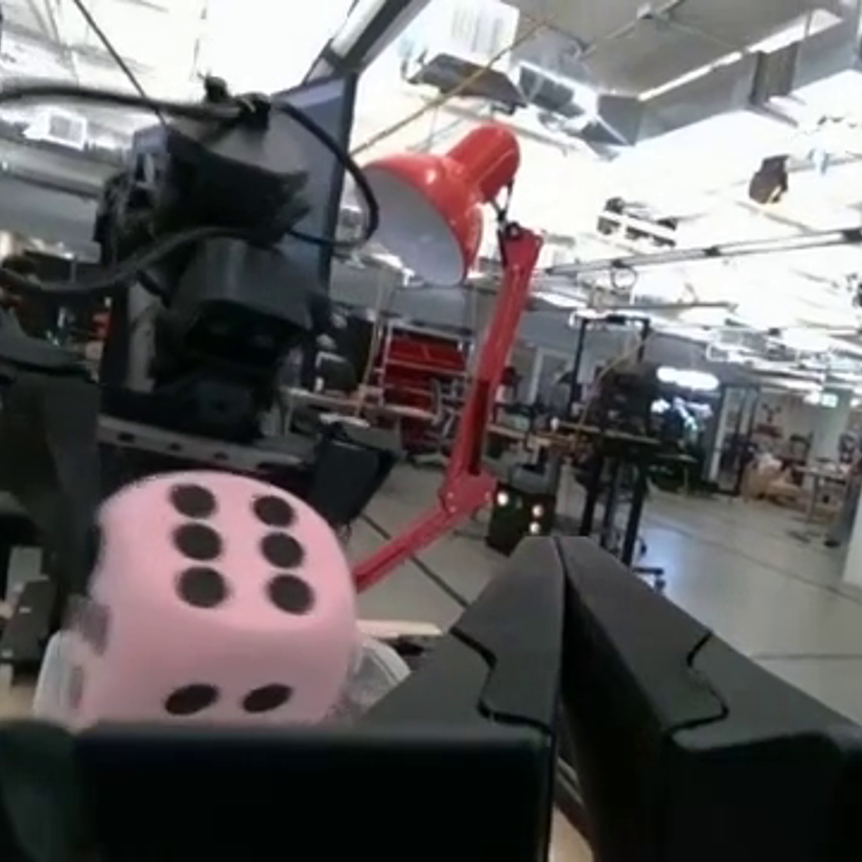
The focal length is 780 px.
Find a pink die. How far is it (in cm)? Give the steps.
Location: (211, 621)
Edge pixels: (88, 599), (352, 596)
Apparent span = √((352 - 88)² + (599 - 596)²) = 264 px
Actual span ≈ 8.5 cm
Distance from the camera = focal length · actual span / apparent span = 780 · 8.5 / 264 = 25.1 cm
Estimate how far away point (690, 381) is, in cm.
665.2
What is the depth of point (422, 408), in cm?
592.4
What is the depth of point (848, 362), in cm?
666.4
